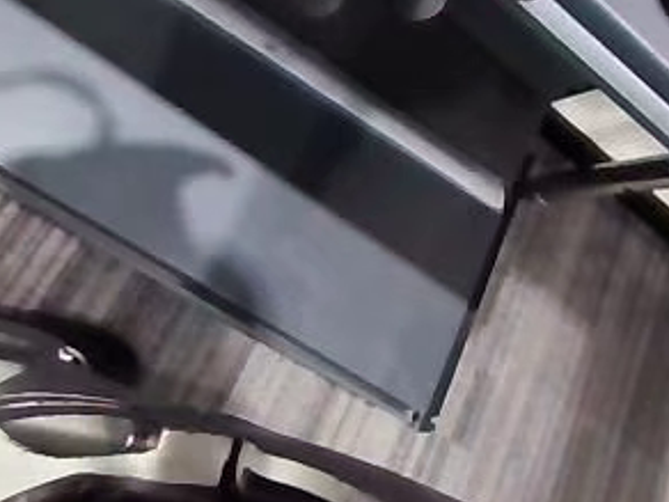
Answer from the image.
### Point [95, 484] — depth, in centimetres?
16.8

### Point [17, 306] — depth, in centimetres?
57.1

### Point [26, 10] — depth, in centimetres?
45.7

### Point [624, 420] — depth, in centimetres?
83.5

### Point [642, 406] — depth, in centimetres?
85.0

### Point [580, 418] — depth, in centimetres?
80.7

